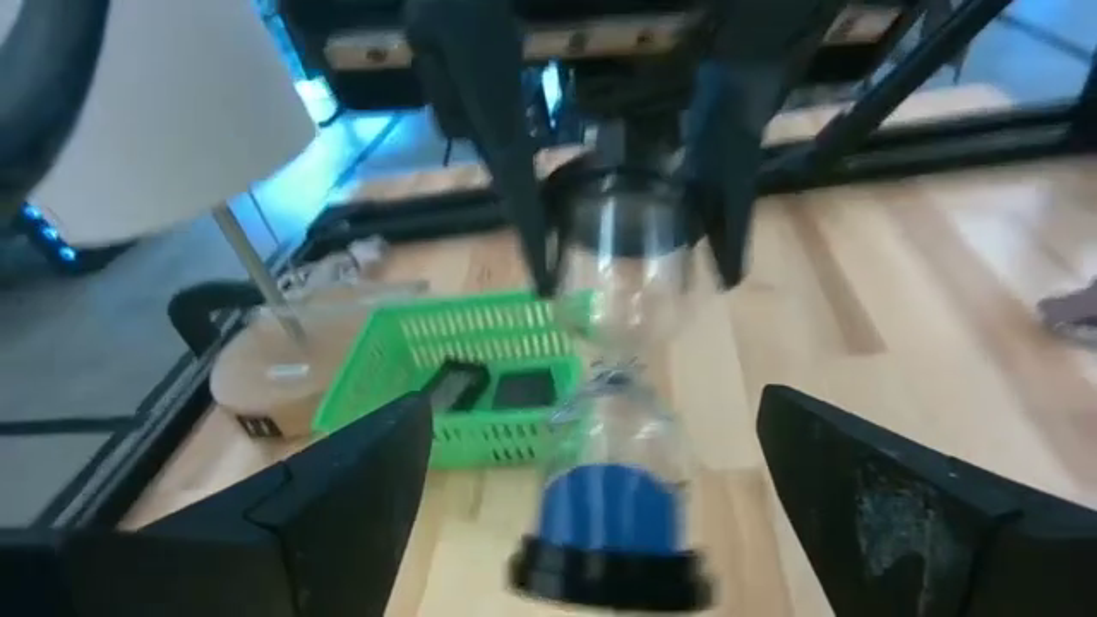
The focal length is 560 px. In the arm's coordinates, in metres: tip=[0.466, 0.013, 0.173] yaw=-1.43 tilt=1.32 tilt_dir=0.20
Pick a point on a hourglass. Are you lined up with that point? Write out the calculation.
Hourglass: pixel (607, 557)
Going straight down, the gripper lands at: (613, 456)
Gap right in the picture ≈ -0.005 m
Gap up in the picture ≈ -0.018 m
Picture right, in the arm's axes = (cos(yaw), sin(yaw)) = (cos(-1.43), sin(-1.43)) = (0.140, -0.990)
Picture up, in the arm's axes = (-sin(yaw), cos(yaw)) = (0.990, 0.140)
Move = gap right * picture right + gap up * picture up = -0.005 * (0.140, -0.990) + (-0.018) * (0.990, 0.140) = (-0.019, 0.002) m
Target = tip + move = (0.466, 0.013) + (-0.019, 0.002) = (0.447, 0.015) m
Length of the move = sqrt((-0.019)^2 + 0.002^2) = 0.019 m
Lined up (within 0.02 m)? 0.019 < 0.02, so yes
